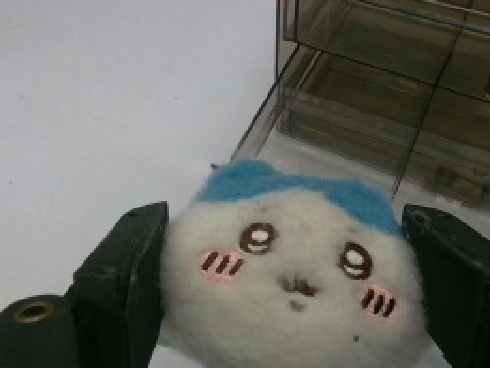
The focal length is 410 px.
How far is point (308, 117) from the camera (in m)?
0.264
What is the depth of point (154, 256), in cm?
7.7
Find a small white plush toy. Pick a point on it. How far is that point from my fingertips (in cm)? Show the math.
Where the fingertips would meet: pixel (281, 229), depth: about 11.2 cm
Small white plush toy: pixel (291, 282), depth: about 7.1 cm
Forward = object depth - fingertip depth = 7.1 - 11.2 = -4.1 cm
Right of the fingertips: about -0.1 cm
Down from the fingertips: about 0.7 cm
Straight-line distance = sqrt(forward^2 + right^2 + down^2) = sqrt((-4.1)^2 + (-0.1)^2 + 0.7^2) = 4.2 cm
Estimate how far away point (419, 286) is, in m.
0.078
